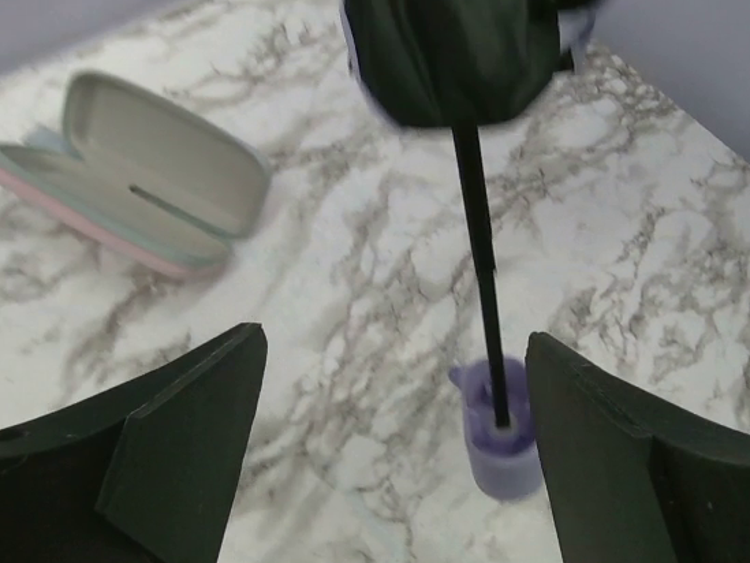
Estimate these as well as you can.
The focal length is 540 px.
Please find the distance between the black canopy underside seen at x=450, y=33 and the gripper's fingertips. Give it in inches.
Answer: 3.2 inches
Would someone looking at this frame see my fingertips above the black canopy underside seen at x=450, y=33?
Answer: no
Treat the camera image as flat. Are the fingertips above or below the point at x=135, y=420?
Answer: above
